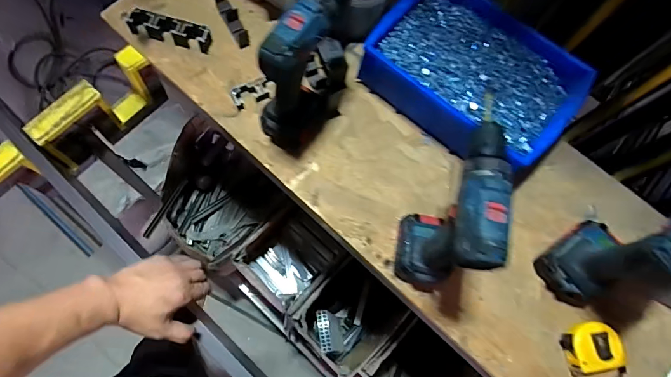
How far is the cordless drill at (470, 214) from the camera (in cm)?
46.9
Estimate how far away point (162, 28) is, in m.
0.627
